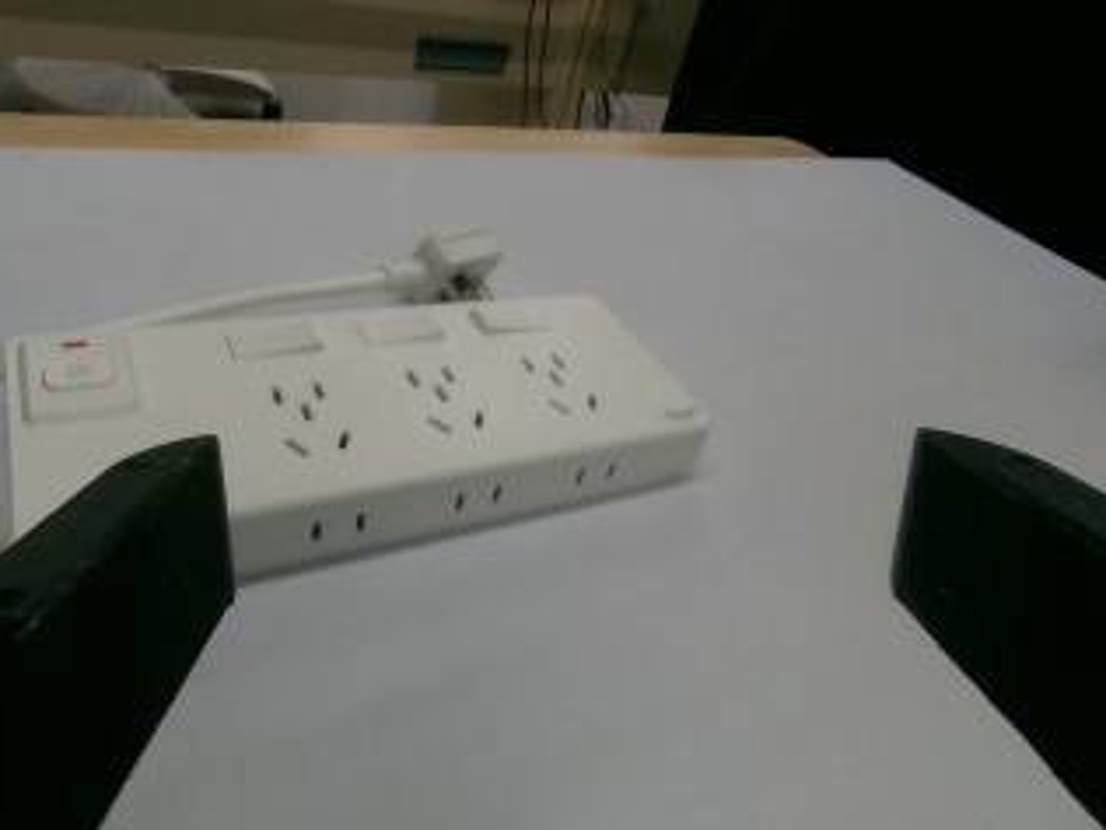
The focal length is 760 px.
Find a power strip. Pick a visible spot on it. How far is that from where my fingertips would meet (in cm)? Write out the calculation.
Where the fingertips would meet: at (548, 471), depth ≈ 11.4 cm
Power strip: at (418, 422), depth ≈ 23.3 cm
Forward = object depth - fingertip depth = 23.3 - 11.4 = 11.9 cm
Right of the fingertips ≈ -3.0 cm
Down from the fingertips ≈ -0.7 cm
Total distance = √(forward² + right² + down²) = √(11.9² + (-3.0)² + (-0.7)²) = 12.3 cm
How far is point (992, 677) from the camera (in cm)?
8.2
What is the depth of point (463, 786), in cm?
17.6
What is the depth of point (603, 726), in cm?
19.5
